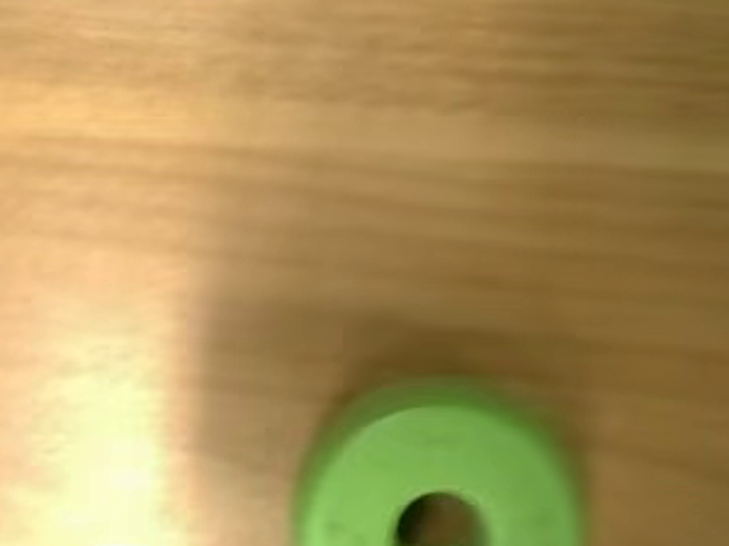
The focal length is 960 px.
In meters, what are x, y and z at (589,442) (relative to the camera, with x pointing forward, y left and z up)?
(0.185, -0.043, -0.033)

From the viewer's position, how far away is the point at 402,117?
0.179m

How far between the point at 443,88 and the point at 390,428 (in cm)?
6.4

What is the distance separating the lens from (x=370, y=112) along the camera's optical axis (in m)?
0.179

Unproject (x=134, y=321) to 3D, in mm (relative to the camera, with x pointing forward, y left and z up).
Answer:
(181, 44, -9)

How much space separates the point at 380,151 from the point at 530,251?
0.034 meters

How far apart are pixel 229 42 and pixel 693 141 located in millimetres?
90

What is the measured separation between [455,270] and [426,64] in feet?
0.130

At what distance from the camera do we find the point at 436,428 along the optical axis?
165mm

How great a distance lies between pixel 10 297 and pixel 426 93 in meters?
0.088

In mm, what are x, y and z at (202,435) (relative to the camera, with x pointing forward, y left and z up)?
(183, 31, -31)

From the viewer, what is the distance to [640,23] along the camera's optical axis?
17.9 centimetres

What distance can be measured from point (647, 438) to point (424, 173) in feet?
0.219

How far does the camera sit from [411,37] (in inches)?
7.01

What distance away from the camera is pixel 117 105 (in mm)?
178

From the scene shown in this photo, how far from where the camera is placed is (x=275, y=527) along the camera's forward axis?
185mm

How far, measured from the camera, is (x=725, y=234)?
182mm

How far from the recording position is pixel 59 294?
18.1 cm
